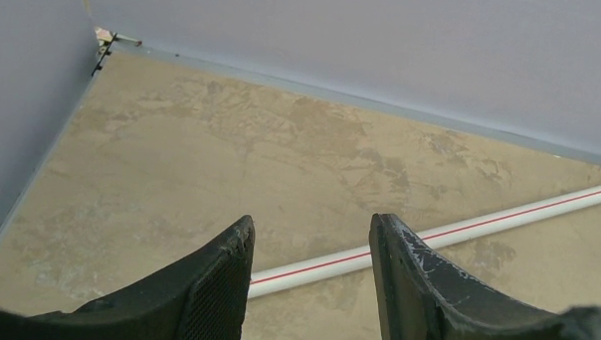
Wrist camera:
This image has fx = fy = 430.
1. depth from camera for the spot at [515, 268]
53.9cm
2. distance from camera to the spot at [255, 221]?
52.7cm
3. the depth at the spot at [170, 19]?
59.5cm
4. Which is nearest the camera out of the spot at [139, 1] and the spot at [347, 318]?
the spot at [347, 318]
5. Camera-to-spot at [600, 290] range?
53.8cm
